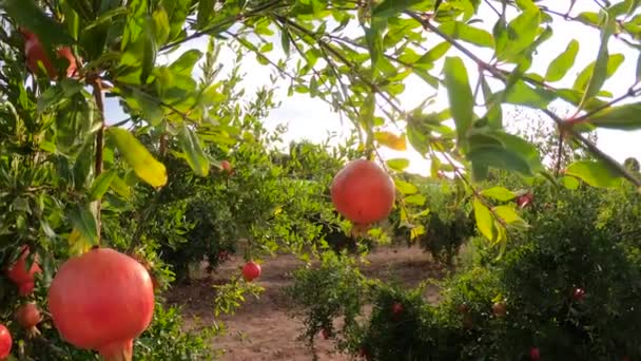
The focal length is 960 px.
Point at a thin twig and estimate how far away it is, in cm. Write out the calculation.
Position in the image: (99, 148)
Edges: (99, 80), (99, 245)
Size in the image = 245 - 80 = 165 px
Real size ~ 15.1 cm
Distance from the camera = focal length * real size / size in the image = 960 * 15.1 / 165 = 87.9 cm
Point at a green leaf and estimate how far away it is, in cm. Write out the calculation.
Position in the image: (459, 96)
Edges: (453, 57), (465, 147)
Size in the image = sqrt((465 - 453)**2 + (147 - 57)**2) = 91 px
Real size ~ 7.0 cm
Distance from the camera = focal length * real size / size in the image = 960 * 7.0 / 91 = 73.8 cm
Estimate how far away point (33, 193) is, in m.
1.26
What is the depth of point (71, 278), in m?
0.82
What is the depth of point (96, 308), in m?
0.81
